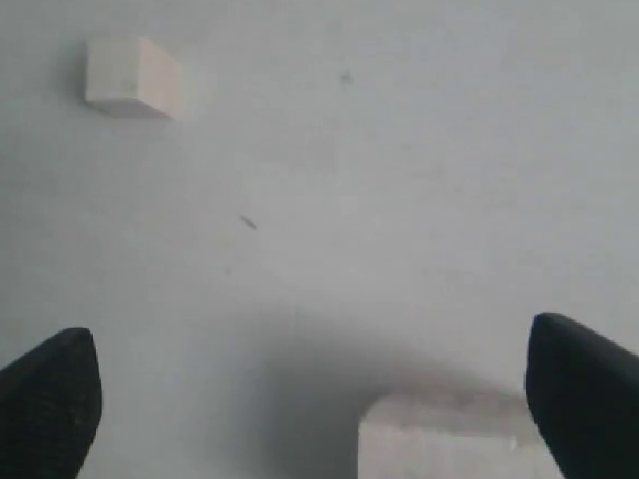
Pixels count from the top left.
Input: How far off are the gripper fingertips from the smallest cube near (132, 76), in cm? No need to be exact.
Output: Roughly 28 centimeters
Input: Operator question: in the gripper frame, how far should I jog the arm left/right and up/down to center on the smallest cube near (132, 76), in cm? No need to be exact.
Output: Left by 11 centimeters, up by 3 centimeters
